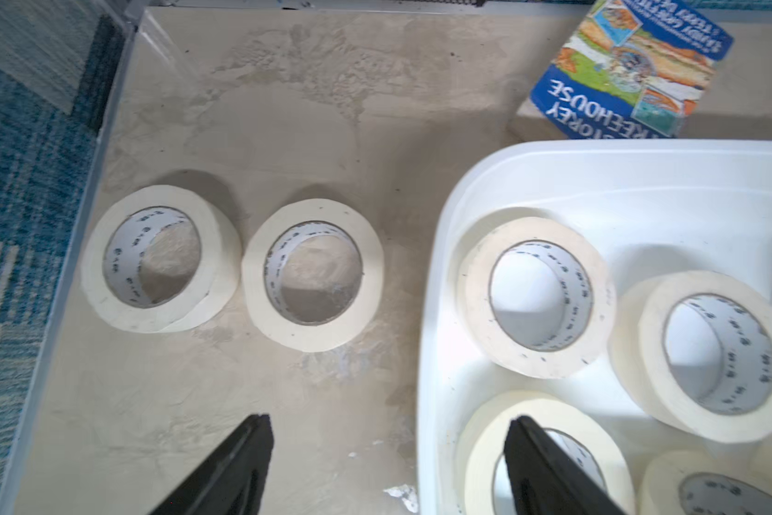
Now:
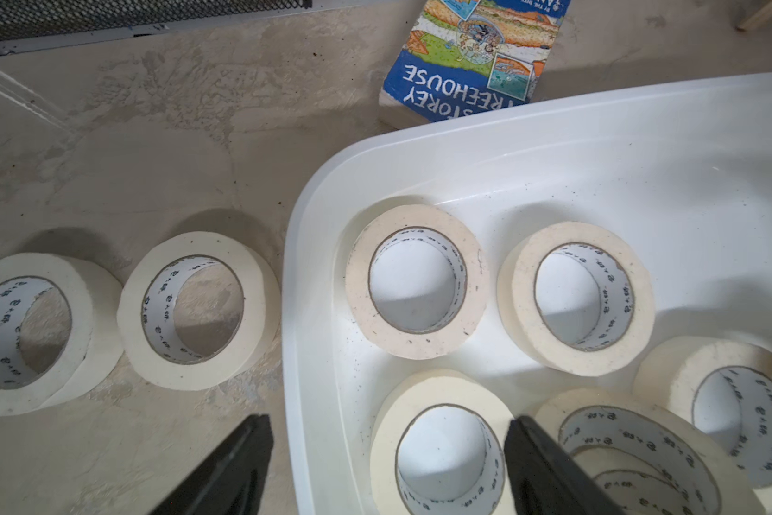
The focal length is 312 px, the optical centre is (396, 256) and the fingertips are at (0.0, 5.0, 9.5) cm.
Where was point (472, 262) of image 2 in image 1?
[599, 290]
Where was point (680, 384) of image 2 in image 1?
out of view
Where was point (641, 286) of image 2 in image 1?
out of view
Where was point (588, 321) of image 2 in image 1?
[706, 381]
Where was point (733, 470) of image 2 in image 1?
out of view
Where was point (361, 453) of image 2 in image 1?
[446, 457]
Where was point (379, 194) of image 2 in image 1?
[509, 201]
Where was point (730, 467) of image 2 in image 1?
out of view
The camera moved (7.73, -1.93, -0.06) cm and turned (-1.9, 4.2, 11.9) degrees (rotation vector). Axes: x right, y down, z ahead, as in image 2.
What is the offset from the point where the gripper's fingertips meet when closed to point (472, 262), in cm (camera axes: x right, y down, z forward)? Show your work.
In image 1: (599, 290)
Lens distortion: small
Without the rotation = (599, 290) rotated by (1.9, -4.2, -11.9) degrees = (569, 240)
Shift in x = 569 - 472 = 97 px
Pixels from centre = 569 - 396 = 173 px
Depth = (focal length · move right - pixels from centre · move ahead) / shift = (312 · 7.73 - 173 · (-0.06)) / 97 = (2411.76 - (-10.38)) / 97 = 2422.14 / 97 = 25.0 cm
Right of the camera = (x - centre x) · depth / focal length = (472 - 396) · 25.0 / 312 = 6.1 cm
Down from the camera = (y - centre y) · depth / focal length = (262 - 256) · 25.0 / 312 = 0.5 cm
From the fingertips = (right, down, depth) - fingertips = (6.1, 0.5, 25.0) - (0.0, 5.0, 9.5) = (6.1, -4.5, 15.5) cm
Between the fingers? no
